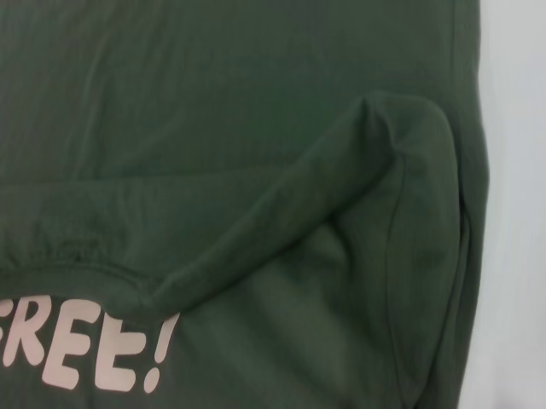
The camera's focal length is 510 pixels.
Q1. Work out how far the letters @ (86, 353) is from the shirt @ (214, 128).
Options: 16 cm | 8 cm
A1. 16 cm

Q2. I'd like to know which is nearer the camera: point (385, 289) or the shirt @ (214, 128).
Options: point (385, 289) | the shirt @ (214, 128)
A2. point (385, 289)

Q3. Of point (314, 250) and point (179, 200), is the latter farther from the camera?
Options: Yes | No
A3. Yes

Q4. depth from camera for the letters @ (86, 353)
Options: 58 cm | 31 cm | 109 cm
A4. 31 cm

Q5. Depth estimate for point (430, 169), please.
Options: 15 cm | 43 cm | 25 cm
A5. 25 cm

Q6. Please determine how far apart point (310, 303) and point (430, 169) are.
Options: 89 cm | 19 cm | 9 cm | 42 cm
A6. 9 cm

